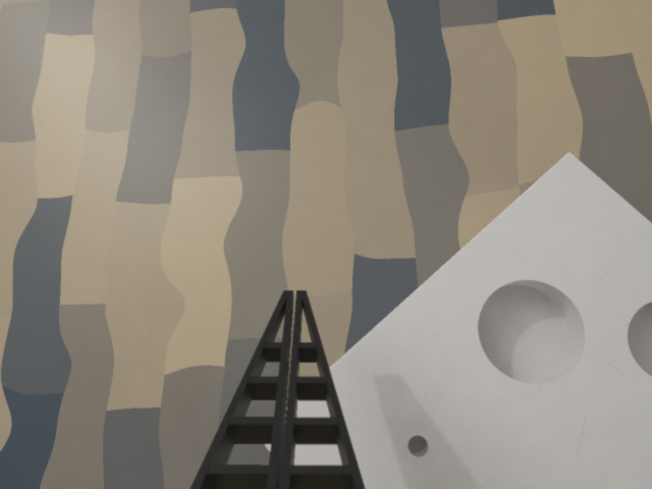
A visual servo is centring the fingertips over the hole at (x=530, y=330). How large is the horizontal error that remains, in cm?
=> 8.0 cm.
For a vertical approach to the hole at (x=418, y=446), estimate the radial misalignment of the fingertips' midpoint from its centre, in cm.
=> 6.3 cm.
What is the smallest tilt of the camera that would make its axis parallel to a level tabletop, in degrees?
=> 76°.
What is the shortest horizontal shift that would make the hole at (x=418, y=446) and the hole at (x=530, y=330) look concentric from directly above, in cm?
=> 5.6 cm.
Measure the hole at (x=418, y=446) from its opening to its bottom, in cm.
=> 0.6 cm.
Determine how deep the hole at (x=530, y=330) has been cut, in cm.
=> 1.4 cm.
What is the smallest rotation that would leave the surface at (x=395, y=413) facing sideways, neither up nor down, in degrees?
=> 90°.
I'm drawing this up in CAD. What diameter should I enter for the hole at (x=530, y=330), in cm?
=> 3.6 cm.
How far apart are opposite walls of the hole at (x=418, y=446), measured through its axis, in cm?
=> 0.7 cm.
